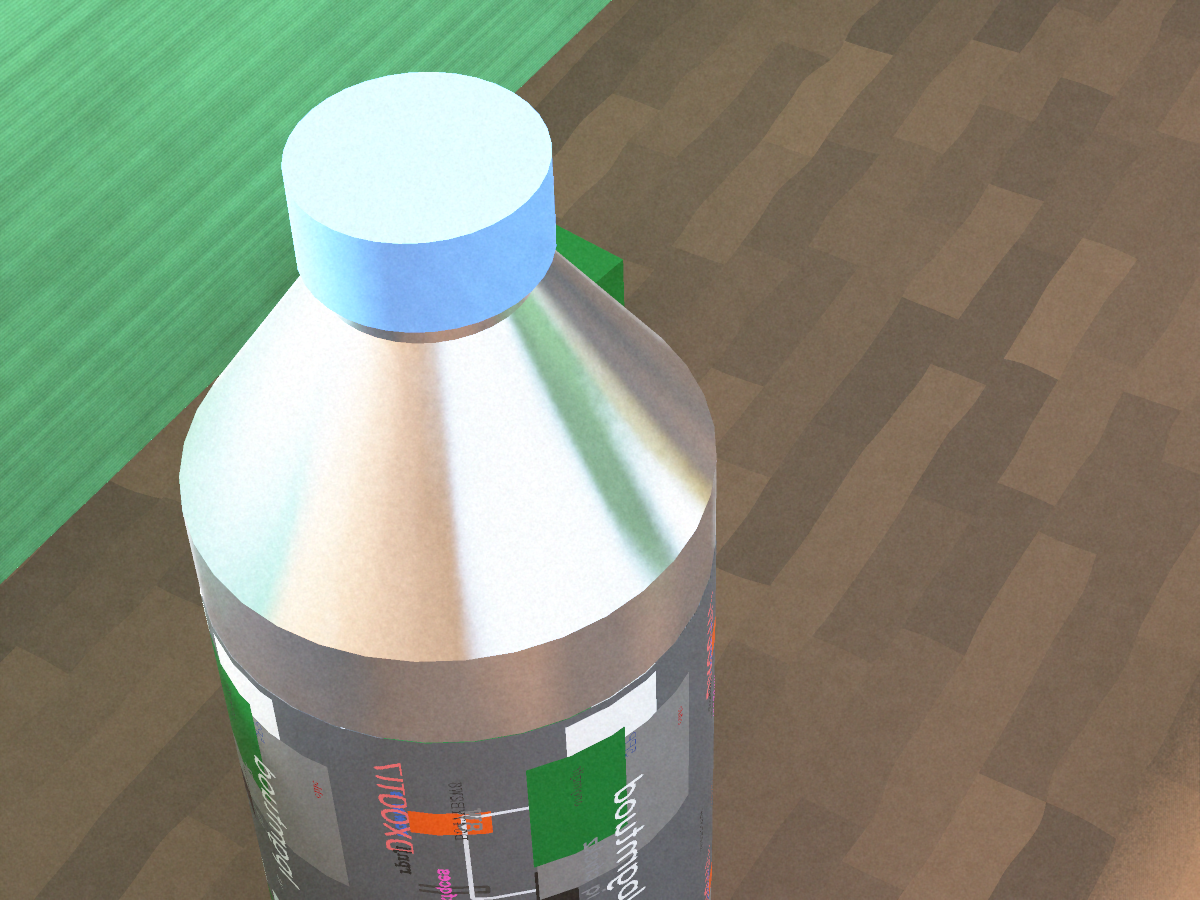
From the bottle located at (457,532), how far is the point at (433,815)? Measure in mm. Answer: 45 mm.
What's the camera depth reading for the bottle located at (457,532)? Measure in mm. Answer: 267 mm.
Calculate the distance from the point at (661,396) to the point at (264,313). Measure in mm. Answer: 197 mm.
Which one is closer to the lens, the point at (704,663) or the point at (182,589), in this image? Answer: The point at (704,663).
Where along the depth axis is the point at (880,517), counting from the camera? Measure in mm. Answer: 430 mm.
